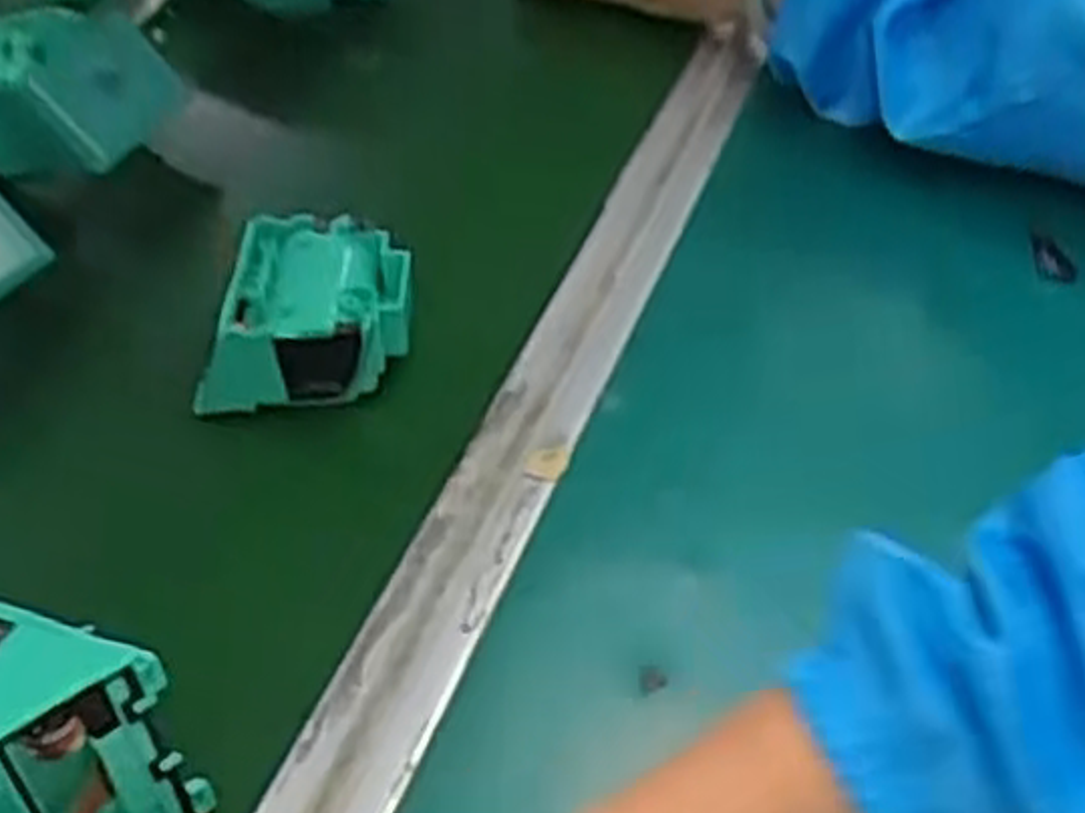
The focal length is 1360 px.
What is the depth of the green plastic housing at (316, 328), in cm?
52.2
